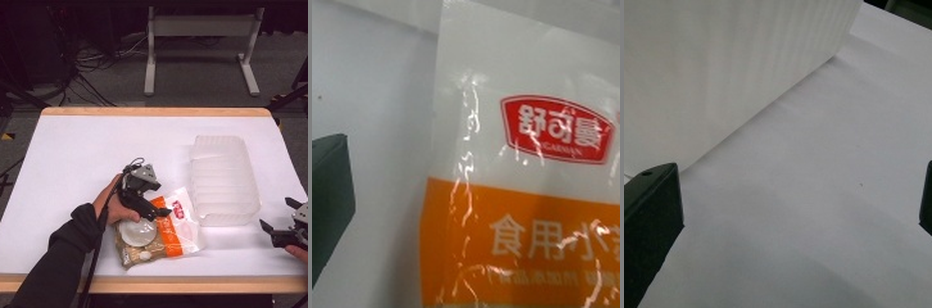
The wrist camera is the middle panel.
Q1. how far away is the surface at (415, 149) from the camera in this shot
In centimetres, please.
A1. 14.5

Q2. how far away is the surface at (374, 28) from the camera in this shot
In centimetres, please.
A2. 17.5

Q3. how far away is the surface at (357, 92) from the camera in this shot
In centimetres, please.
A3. 15.5

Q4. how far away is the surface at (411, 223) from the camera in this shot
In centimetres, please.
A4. 12.9

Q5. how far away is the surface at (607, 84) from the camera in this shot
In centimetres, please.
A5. 15.4

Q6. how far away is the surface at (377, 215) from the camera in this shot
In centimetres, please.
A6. 12.9

